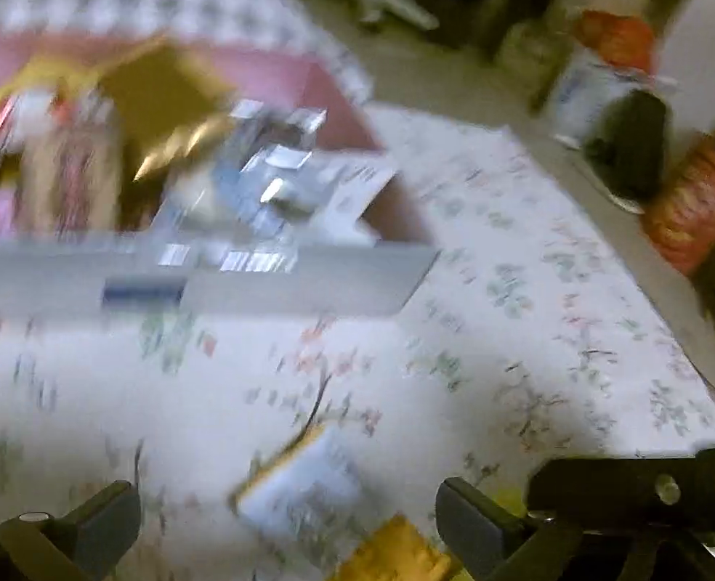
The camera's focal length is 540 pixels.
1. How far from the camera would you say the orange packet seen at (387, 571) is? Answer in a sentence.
The camera sees the orange packet seen at (387, 571) at a depth of 0.165 metres.
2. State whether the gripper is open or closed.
Open
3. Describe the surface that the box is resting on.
The box is on a table covered with a white floral cloth.
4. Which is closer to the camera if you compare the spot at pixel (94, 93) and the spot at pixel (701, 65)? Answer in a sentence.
Comparing the spot at pixel (94, 93) with the spot at pixel (701, 65), the nearer to the camera is the spot at pixel (94, 93).
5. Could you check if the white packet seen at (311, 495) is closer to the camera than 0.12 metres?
No.
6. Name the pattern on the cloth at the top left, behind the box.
Grey and white checks
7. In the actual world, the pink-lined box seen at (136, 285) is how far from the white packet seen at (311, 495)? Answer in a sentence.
Measured point to point, the pink-lined box seen at (136, 285) and the white packet seen at (311, 495) are 0.101 metres apart.
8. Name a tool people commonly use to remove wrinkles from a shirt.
A clothes iron
